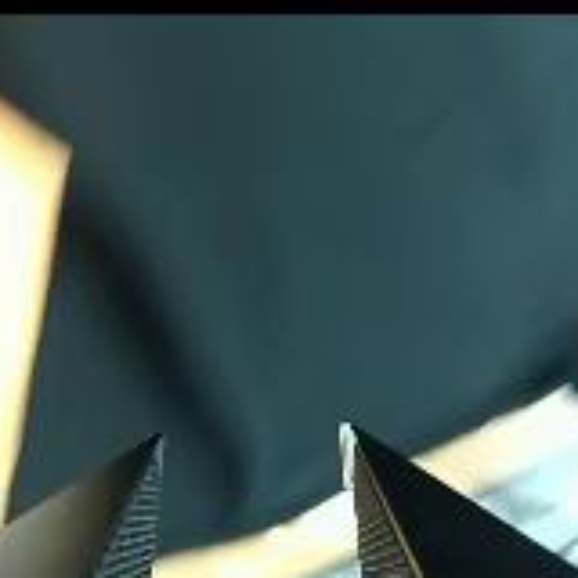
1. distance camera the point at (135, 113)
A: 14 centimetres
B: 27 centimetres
B: 27 centimetres
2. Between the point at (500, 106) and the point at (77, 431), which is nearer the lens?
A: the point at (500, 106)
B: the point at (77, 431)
B: the point at (77, 431)
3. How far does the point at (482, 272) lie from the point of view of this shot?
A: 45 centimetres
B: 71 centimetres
A: 45 centimetres
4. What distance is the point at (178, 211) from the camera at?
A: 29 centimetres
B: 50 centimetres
A: 29 centimetres
